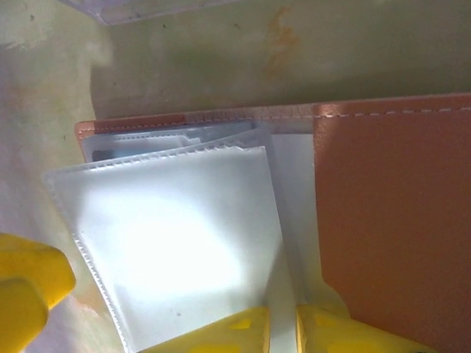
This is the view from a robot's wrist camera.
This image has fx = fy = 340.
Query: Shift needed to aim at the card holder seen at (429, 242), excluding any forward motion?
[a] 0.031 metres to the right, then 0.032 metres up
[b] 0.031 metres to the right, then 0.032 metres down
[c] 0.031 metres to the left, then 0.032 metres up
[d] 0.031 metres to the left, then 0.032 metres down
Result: [a]
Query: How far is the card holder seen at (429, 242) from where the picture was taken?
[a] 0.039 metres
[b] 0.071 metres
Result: [b]
